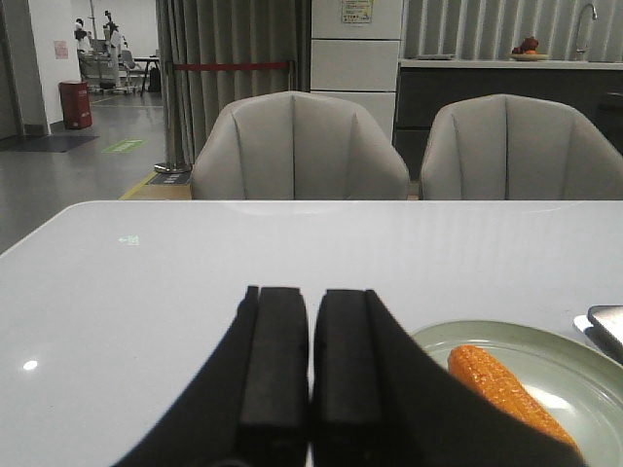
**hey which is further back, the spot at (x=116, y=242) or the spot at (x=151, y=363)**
Ranking the spot at (x=116, y=242) and the spot at (x=151, y=363) by depth, the farther comes out as the spot at (x=116, y=242).

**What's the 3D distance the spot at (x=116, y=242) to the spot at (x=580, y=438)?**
Measured in 3D, the distance from the spot at (x=116, y=242) to the spot at (x=580, y=438) is 579 mm.

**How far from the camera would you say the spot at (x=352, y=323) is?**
The camera sees the spot at (x=352, y=323) at a depth of 102 mm.

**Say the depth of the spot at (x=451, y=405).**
From the lens, the spot at (x=451, y=405) is about 73 mm away.

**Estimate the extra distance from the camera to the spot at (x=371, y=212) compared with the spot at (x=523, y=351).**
The difference in camera distance, the spot at (x=371, y=212) minus the spot at (x=523, y=351), is 383 mm.

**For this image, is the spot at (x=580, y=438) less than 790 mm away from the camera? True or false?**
True

